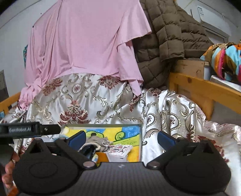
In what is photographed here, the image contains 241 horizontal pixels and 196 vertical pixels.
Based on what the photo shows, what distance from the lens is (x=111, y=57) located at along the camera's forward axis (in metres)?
0.875

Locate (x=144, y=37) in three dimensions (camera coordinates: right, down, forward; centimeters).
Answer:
(13.9, -40.3, 57.7)

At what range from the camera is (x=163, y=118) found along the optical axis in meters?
0.356

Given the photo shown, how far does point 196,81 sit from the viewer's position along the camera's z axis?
365 millimetres

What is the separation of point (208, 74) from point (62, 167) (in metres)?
0.506

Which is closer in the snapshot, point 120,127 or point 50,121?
point 120,127

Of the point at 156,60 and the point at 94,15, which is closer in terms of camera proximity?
the point at 156,60

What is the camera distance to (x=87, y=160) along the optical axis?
0.201 feet

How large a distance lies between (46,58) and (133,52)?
0.812 meters

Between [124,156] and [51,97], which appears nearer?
[124,156]

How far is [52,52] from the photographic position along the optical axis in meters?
0.816

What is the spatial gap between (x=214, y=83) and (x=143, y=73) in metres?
0.417

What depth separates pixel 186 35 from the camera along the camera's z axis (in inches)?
19.05

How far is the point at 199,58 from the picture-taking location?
1.311 feet

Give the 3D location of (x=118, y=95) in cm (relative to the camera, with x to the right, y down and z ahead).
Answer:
(-2.0, -4.9, 56.5)

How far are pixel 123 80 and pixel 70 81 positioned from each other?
1.045 ft

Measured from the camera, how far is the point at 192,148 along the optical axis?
7.6cm
